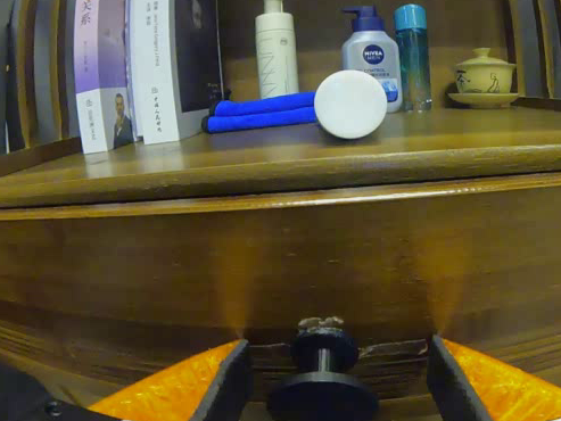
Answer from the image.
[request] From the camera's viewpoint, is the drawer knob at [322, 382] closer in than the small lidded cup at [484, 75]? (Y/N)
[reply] Y.
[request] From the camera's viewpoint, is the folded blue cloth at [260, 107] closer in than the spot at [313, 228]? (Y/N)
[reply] N.
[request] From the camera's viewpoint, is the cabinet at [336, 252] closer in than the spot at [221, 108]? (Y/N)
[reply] Y.
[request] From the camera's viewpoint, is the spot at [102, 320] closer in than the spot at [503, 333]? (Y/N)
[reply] N.
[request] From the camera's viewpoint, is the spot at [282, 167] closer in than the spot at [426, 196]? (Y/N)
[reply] N.
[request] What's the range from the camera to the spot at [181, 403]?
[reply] Depth: 9.8 cm.
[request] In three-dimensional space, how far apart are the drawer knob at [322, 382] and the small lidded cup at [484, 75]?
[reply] It comes to 39.6 cm.
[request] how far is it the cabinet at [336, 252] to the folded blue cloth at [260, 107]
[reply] About 24.0 cm apart.
